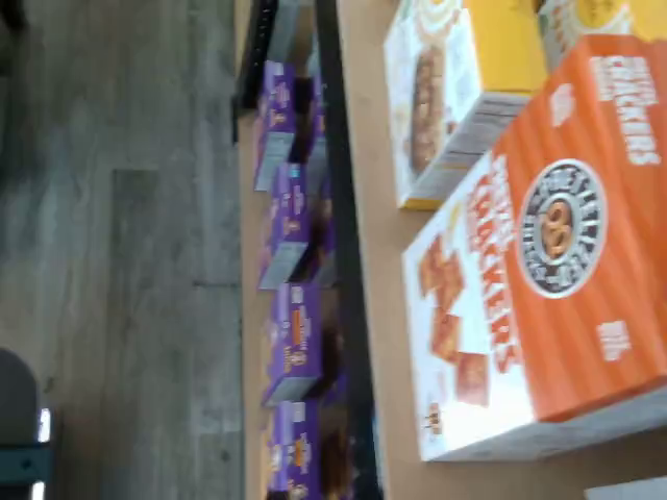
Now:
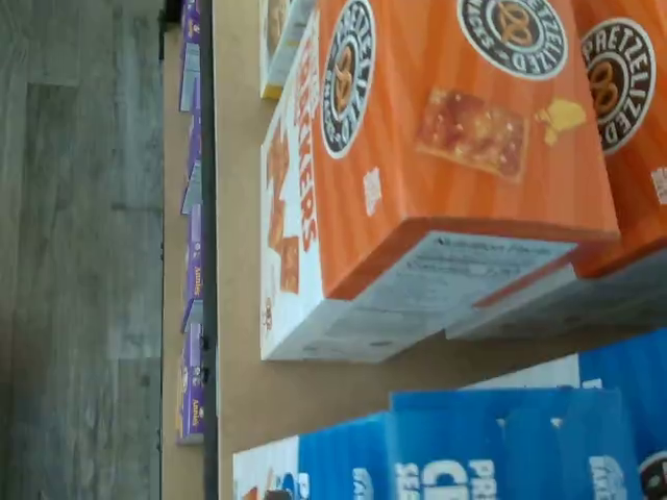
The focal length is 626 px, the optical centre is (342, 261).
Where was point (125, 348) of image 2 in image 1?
[205, 423]
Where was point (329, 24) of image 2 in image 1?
[526, 174]
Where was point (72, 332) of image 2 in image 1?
[156, 408]
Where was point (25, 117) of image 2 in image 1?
[111, 201]
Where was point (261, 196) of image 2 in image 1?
[407, 301]
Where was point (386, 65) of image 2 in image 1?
[624, 231]
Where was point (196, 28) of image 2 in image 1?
[279, 118]
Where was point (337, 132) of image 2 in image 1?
[549, 275]
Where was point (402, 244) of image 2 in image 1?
[651, 389]
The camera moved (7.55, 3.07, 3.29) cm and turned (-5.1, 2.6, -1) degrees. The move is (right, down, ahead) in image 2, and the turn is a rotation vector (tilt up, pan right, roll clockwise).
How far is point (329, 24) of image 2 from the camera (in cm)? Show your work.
In image 1: (526, 174)
Lens distortion: small
With the camera's turn undone = (526, 174) rotated by (5.1, -2.6, 1) degrees = (500, 121)
Shift in x = 500 − 329 = 171 px
Pixels from centre = 500 − 342 = 158 px
Depth = (focal length × move right − pixels from centre × move ahead) / shift = (626 × 7.55 − 158 × 3.29) / 171 = (4726.3 − 519.82) / 171 = 4206.48 / 171 = 24.6 cm
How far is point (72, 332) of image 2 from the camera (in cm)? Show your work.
In image 1: (156, 408)
Lens distortion: small
With the camera's turn undone = (156, 408) rotated by (5.1, -2.6, 1) degrees = (126, 348)
Shift in x = 126 − 72 = 54 px
Pixels from centre = 126 − 342 = -216 px
Depth = (focal length × move right − pixels from centre × move ahead) / shift = (626 × 7.55 − (-216) × 3.29) / 54 = (4726.3 − (-710.64)) / 54 = 5436.94 / 54 = 100.7 cm
